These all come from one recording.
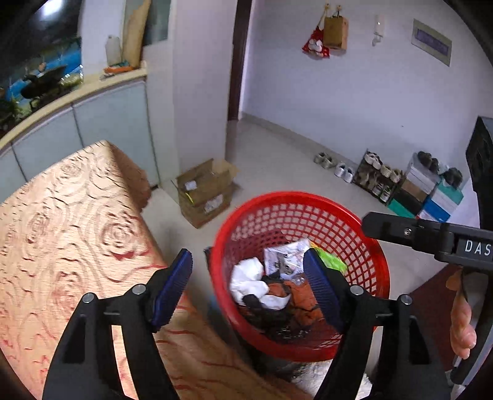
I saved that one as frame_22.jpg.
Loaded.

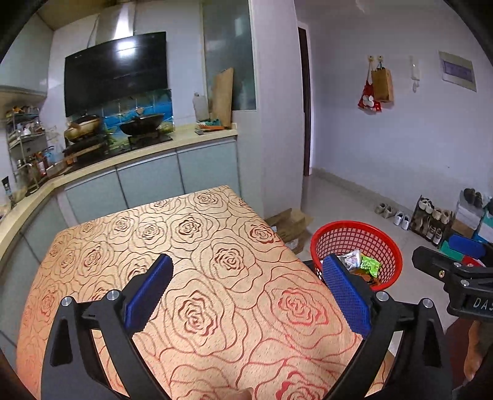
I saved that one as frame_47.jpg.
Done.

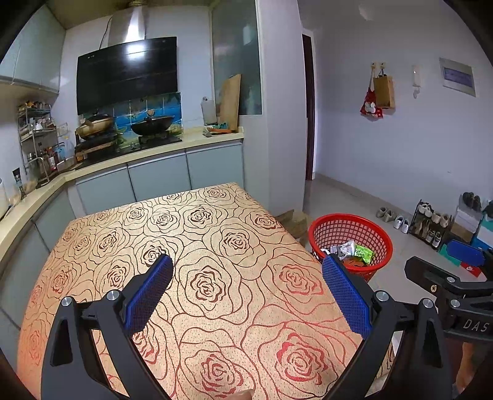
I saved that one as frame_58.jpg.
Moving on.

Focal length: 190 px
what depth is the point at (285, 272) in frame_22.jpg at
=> ~24.7 centimeters.
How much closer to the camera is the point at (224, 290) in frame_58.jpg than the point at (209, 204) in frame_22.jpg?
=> 67.7 centimeters.
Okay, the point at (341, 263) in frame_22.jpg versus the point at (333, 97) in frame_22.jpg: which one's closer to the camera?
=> The point at (341, 263) in frame_22.jpg.
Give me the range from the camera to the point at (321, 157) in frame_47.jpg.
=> ~227.3 centimeters.
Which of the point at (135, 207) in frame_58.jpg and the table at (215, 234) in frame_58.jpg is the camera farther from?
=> The point at (135, 207) in frame_58.jpg.
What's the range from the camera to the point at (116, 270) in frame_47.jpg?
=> ~29.6 centimeters.
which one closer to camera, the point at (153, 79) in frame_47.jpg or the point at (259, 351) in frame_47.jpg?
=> The point at (259, 351) in frame_47.jpg.
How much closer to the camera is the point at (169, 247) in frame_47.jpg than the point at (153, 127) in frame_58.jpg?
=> 69.1 centimeters.
